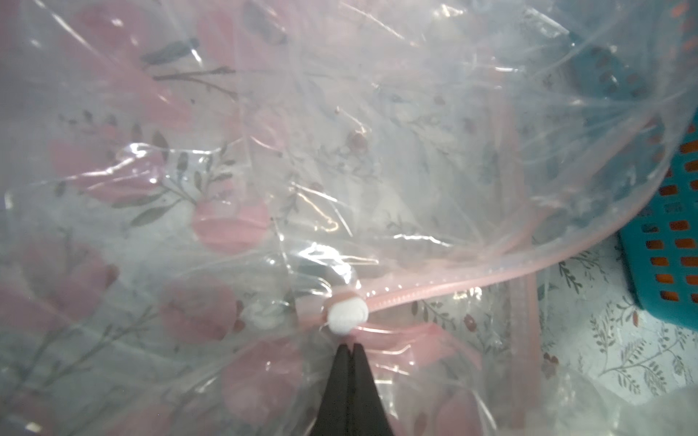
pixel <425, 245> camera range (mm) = 122
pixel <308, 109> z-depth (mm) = 111
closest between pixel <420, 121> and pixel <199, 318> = pixel <199, 318>
